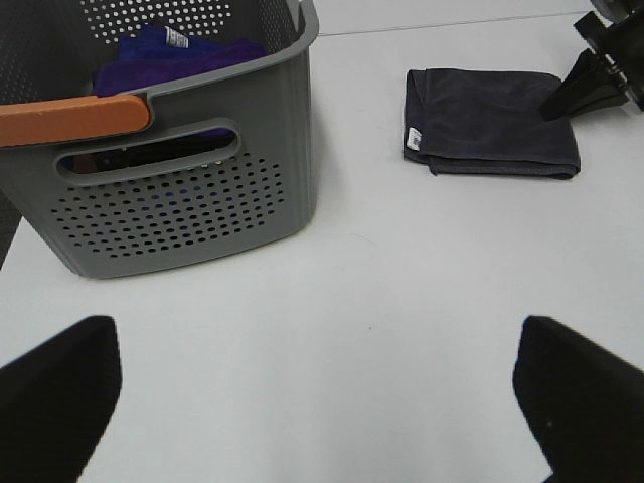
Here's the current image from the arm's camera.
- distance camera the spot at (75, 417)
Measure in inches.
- 3.9 inches
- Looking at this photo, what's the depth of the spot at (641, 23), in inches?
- 17.2 inches
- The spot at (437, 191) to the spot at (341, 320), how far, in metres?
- 0.170 metres
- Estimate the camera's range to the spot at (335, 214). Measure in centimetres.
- 47.7 centimetres
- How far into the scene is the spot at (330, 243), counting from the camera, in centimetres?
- 45.5 centimetres
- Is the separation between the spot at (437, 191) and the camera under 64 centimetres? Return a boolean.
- True
